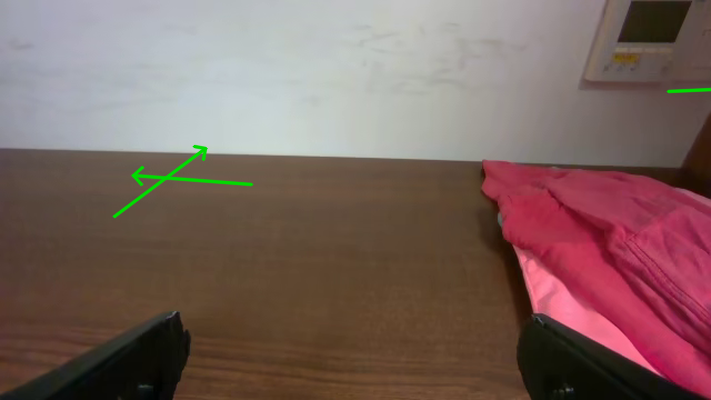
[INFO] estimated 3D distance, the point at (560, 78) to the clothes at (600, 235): 32.5 centimeters
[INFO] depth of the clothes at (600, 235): 34.1 centimeters
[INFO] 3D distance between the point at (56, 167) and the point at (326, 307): 54.0 centimeters
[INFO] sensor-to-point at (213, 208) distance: 47.6 centimeters
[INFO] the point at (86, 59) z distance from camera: 55.9 centimeters
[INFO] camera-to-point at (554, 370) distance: 8.0 centimeters
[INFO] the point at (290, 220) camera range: 45.4 centimeters
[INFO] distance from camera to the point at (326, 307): 32.9 centimeters
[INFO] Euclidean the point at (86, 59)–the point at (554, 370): 71.4 centimeters
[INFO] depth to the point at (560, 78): 56.0 centimeters
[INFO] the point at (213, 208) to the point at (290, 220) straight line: 10.8 centimeters
